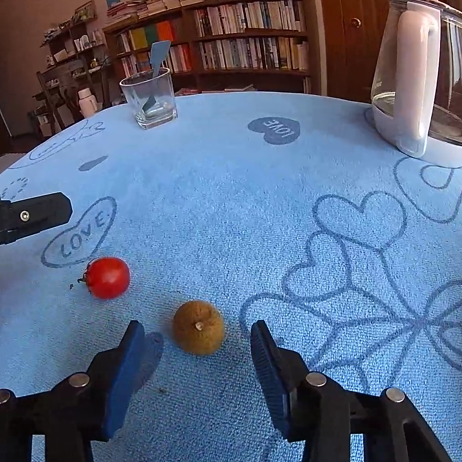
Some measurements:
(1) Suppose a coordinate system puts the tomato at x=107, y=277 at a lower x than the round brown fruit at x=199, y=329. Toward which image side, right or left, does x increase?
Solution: right
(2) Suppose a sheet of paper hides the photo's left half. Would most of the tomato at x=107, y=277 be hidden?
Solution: yes
